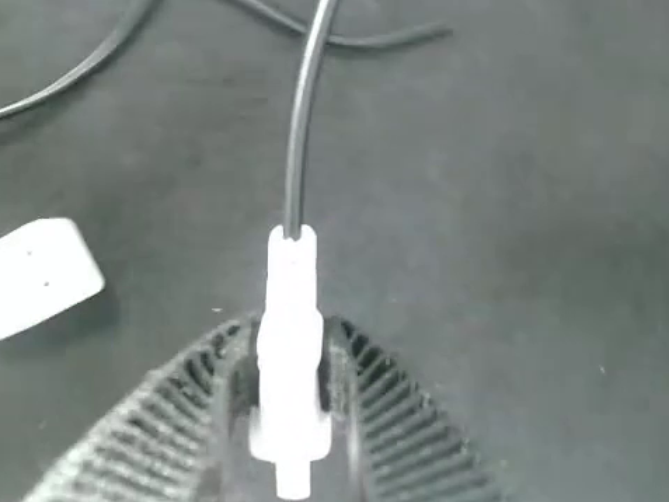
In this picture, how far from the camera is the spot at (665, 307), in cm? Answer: Its depth is about 22.3cm.
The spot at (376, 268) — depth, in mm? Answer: It's roughly 226mm from the lens.
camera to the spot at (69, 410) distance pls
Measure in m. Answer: Around 0.233m.
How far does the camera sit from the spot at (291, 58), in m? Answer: Roughly 0.221m.
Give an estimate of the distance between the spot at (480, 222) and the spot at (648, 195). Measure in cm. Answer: That's roughly 5.7cm.
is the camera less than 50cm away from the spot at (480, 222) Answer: yes
